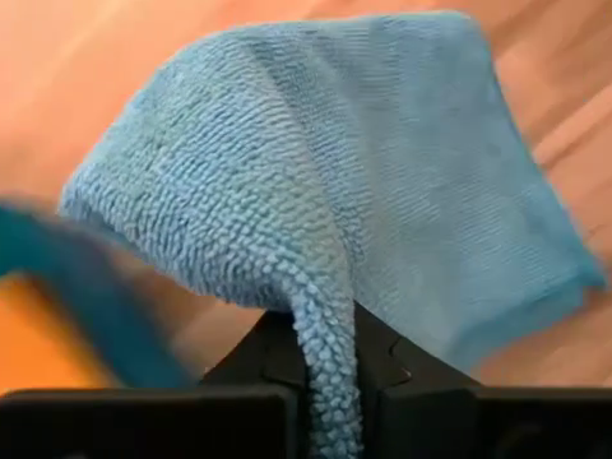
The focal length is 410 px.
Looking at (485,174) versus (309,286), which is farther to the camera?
(485,174)

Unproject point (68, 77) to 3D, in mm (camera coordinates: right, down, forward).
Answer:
(-145, -93, 243)

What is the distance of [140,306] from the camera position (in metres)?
0.220

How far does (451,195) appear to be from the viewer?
181mm

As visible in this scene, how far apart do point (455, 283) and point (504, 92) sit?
97 mm

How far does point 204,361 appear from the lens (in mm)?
214

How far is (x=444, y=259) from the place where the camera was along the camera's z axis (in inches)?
7.02

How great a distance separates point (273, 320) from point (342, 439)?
25mm

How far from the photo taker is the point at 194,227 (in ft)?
0.276

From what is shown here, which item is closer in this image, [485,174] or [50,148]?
[485,174]

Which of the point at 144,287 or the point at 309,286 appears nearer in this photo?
the point at 309,286

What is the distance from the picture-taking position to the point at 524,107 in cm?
20.2

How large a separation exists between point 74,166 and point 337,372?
228 millimetres

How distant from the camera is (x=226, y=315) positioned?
214 millimetres

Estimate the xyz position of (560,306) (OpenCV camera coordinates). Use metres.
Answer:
(0.114, 0.035, 0.191)

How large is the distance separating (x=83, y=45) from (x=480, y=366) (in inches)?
11.12

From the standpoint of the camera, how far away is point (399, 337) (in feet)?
0.248
